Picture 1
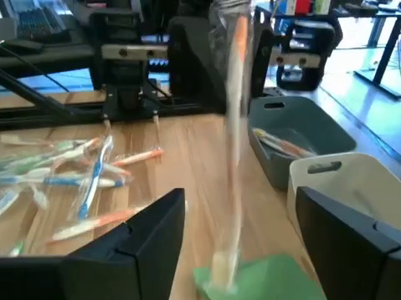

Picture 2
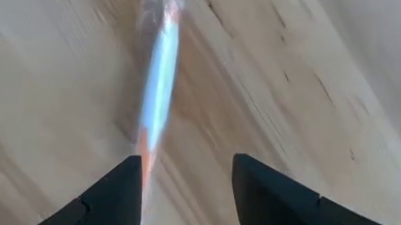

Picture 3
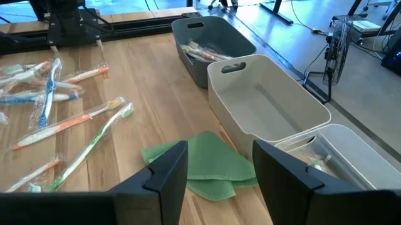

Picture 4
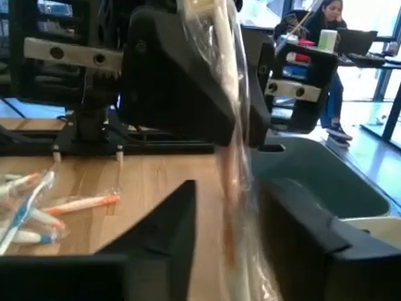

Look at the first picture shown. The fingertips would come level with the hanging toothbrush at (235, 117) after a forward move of 4.6 centimetres.
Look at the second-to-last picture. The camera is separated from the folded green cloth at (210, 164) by 30.8 centimetres.
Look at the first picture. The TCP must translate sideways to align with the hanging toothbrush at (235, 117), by 0.2 centimetres left.
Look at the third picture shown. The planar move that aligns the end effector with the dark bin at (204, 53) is 1.3 centimetres left and 1.6 centimetres up.
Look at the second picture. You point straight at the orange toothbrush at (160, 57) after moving 1.1 centimetres left and 2.1 centimetres up.
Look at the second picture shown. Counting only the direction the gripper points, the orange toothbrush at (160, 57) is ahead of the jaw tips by 6.7 centimetres.
